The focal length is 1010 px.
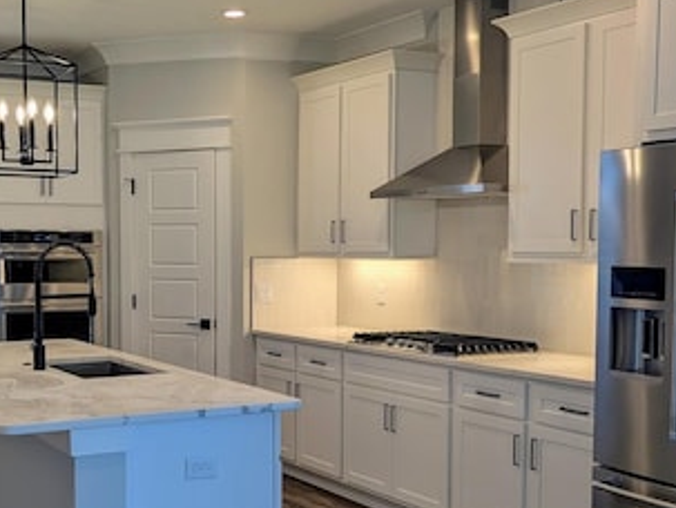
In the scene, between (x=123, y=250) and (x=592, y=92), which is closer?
(x=592, y=92)

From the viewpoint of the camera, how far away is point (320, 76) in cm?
635

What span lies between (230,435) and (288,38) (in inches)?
145

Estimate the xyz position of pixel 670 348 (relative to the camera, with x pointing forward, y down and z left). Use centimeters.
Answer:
(353, 32, -110)

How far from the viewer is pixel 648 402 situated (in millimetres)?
3622

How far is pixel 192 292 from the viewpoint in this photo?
21.4 feet

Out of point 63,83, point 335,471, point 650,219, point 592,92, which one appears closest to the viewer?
point 650,219

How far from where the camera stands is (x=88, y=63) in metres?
6.97

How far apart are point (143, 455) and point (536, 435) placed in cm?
189

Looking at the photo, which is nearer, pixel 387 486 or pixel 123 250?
pixel 387 486

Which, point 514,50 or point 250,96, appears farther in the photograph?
point 250,96

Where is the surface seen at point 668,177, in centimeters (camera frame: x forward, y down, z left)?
(358, -25, -109)

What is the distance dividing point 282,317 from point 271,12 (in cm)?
191

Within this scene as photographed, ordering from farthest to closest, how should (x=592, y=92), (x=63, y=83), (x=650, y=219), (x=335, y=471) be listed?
(x=63, y=83) > (x=335, y=471) > (x=592, y=92) > (x=650, y=219)

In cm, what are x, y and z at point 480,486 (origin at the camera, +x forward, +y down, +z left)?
(471, 108, -65)

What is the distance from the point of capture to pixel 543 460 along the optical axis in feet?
14.4

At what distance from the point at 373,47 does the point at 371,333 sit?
176 centimetres

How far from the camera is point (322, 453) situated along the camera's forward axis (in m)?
5.79

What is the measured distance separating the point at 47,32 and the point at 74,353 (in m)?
2.45

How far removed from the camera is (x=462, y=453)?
4798mm

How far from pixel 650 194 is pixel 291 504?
2.85 m

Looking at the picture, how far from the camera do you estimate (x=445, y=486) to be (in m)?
4.91

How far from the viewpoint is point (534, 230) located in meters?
4.83
